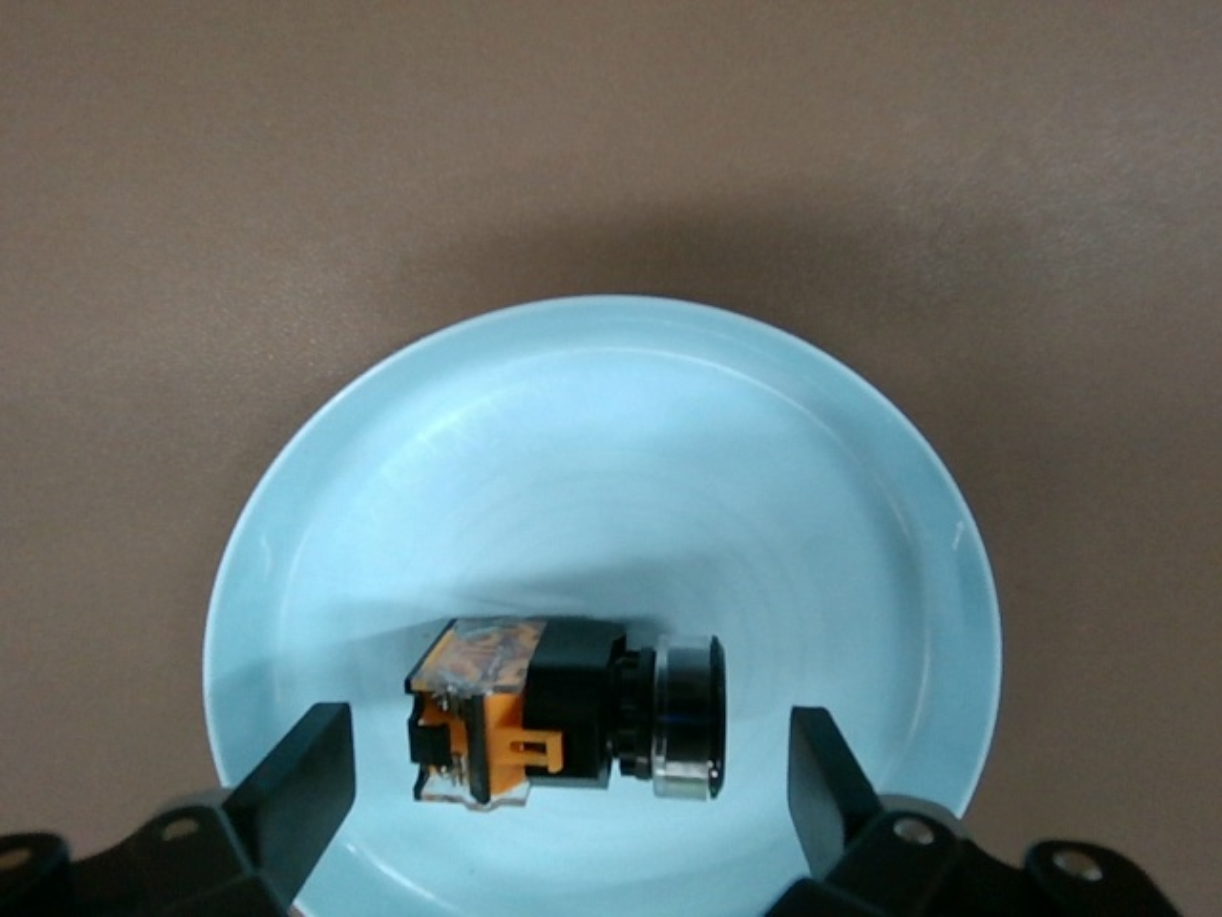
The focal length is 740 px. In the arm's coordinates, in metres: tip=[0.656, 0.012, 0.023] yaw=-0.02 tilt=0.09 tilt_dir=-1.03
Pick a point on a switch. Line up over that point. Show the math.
Switch: pixel (564, 707)
Where the gripper would land: (570, 746)
Offset right in the image ≈ 0.000 m
Offset up in the image ≈ 0.015 m
Image right, in the arm's axes = (cos(yaw), sin(yaw)) = (cos(-0.02), sin(-0.02)) = (1.000, -0.020)
Image up, in the arm's axes = (-sin(yaw), cos(yaw)) = (0.020, 1.000)
Move = offset right × image right + offset up × image up = 0.000 × (1.000, -0.020) + 0.015 × (0.020, 1.000) = (0.000, 0.015) m
New position = tip + move = (0.656, 0.012) + (0.000, 0.015) = (0.656, 0.027) m
Distance to move = √(0.000² + 0.015²) = 0.015 m
Lined up already (within 0.02 m)? 0.015 < 0.02, so yes
